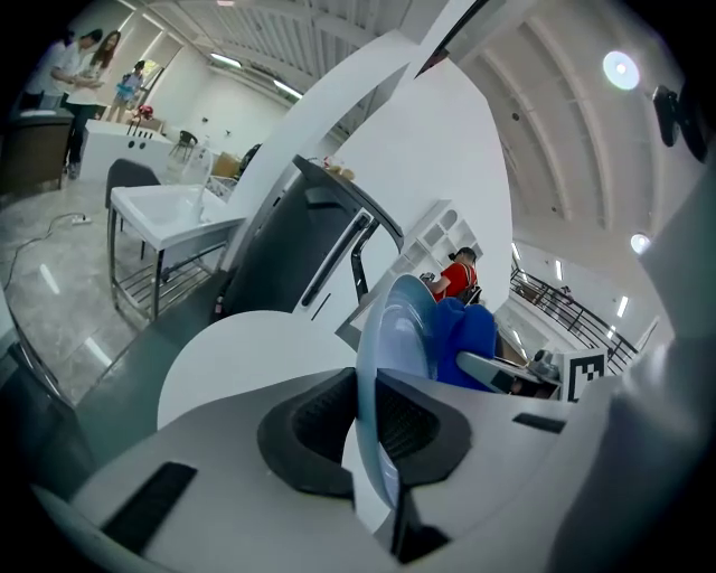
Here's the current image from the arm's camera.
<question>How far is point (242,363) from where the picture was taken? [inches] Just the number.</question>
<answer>9.8</answer>
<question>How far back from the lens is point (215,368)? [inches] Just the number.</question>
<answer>8.1</answer>
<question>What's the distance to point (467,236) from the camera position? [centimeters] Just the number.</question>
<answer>206.7</answer>
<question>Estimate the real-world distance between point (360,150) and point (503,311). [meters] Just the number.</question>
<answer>6.435</answer>
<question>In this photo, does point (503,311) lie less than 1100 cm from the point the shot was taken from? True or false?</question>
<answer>True.</answer>
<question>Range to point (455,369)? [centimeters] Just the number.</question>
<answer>18.6</answer>
